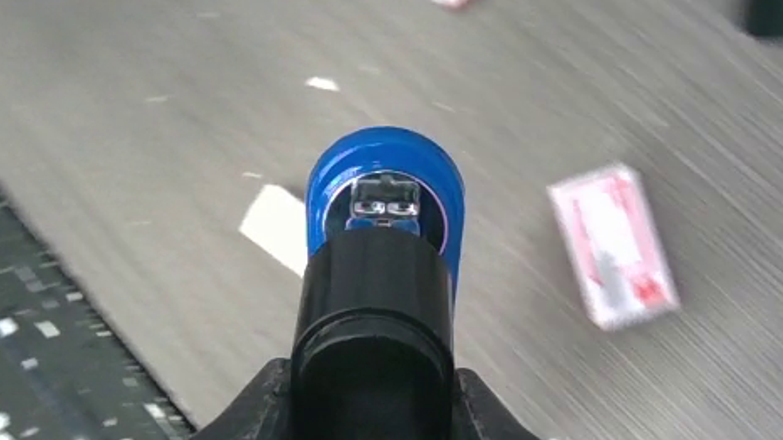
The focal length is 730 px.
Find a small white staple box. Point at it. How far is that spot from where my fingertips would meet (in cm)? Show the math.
Where the fingertips would meet: pixel (374, 384), depth ≈ 14.9 cm
Small white staple box: pixel (599, 199), depth ≈ 33.1 cm
Ahead = object depth - fingertip depth = 33.1 - 14.9 = 18.2 cm
Right of the fingertips ≈ 9.8 cm
Down from the fingertips ≈ -6.2 cm
Total distance = √(ahead² + right² + down²) = √(18.2² + 9.8² + (-6.2)²) = 21.6 cm
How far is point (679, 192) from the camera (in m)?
0.335
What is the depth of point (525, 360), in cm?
36.1
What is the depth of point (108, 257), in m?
0.436
